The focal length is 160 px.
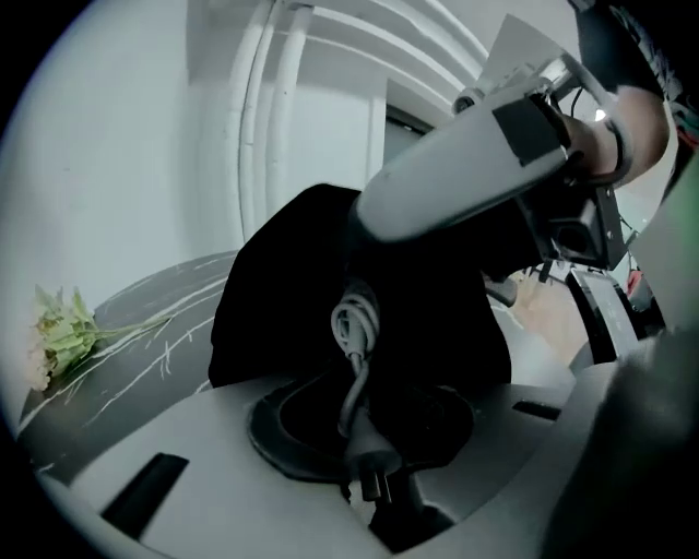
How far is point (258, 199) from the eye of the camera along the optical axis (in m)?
0.57

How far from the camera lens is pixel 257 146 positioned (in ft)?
1.60

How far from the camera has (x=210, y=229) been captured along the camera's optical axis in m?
0.56

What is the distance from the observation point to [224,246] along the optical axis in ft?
1.92

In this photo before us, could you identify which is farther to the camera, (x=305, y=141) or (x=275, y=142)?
(x=305, y=141)

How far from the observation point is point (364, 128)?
31.23 inches

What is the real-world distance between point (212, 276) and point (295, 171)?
670 millimetres

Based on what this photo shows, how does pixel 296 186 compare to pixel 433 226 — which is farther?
pixel 296 186

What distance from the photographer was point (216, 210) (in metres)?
0.53

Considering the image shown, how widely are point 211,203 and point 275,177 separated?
29.2 cm

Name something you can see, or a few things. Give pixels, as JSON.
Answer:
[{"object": "cord", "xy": [352, 326]}]

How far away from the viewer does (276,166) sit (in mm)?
541

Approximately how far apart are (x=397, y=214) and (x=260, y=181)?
73.1 cm

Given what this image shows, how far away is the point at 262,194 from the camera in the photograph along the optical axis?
57.7 cm

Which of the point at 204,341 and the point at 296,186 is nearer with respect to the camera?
the point at 204,341

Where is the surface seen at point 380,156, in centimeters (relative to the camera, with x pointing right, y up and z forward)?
(17.2, 76.8, 90.0)

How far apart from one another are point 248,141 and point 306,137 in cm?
32.0

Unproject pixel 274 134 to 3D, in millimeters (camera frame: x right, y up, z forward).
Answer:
(-303, 553, 482)
